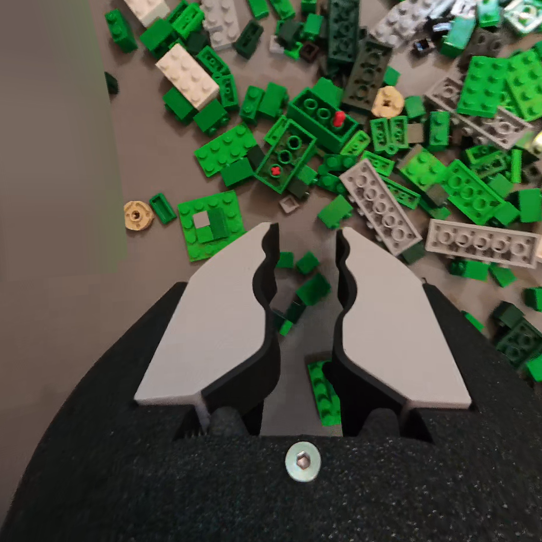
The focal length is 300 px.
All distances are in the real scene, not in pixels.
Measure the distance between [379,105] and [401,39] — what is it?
0.037 m

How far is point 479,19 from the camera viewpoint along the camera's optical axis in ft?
0.412

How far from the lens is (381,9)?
0.473 ft

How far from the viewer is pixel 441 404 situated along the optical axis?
6.0cm

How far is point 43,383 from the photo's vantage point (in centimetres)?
19.2

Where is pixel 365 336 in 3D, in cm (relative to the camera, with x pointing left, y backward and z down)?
(-2.5, -7.5, 1.6)

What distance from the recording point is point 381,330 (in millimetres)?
76

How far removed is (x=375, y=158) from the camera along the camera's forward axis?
145mm

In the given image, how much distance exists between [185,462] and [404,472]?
3.5cm

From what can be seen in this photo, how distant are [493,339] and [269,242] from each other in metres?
0.124

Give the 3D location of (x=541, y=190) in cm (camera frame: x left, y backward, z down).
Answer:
(-13.2, -12.9, -3.9)

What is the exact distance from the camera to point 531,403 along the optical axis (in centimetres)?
5.7

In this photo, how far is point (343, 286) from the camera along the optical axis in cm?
10.0

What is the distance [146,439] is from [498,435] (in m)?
0.065

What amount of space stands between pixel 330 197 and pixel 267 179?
3.4 cm

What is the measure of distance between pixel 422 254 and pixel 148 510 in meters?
0.137

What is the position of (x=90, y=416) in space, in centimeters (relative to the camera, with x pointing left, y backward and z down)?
(3.4, -6.6, 2.8)

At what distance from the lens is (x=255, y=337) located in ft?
0.254
